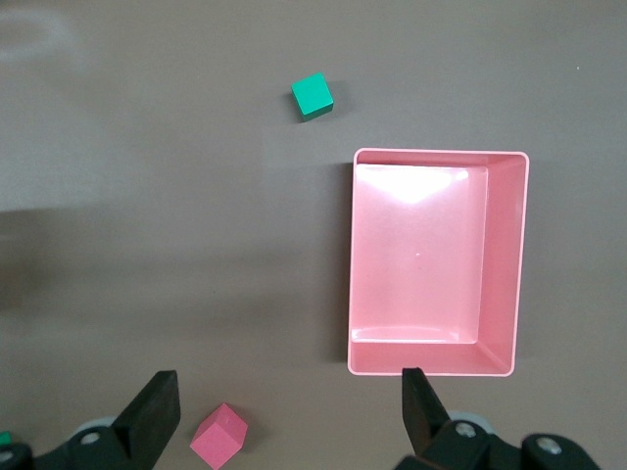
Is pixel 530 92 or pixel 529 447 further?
pixel 530 92

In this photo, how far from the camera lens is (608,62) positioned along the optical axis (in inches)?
23.55

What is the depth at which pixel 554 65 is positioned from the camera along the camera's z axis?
59.9 centimetres

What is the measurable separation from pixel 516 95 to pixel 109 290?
2.442ft

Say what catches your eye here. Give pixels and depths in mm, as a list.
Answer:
- pink bin (515, 263): 543 mm

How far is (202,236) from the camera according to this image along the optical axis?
0.628 metres

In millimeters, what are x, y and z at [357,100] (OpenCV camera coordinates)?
(66, -218, 605)

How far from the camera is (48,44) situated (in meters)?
0.595

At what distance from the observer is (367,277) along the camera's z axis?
0.634 meters

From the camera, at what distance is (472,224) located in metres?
0.624

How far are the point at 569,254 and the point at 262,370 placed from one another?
1.827 feet

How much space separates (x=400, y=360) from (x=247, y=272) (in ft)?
0.930

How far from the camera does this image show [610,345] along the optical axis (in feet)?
2.121

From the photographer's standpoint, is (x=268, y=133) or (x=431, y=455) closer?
(x=431, y=455)

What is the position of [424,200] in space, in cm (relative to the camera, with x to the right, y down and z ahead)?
(17.8, -5.9, 62.0)

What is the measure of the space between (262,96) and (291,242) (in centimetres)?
23.9

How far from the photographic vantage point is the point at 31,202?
0.621m

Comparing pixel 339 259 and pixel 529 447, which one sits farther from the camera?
pixel 339 259
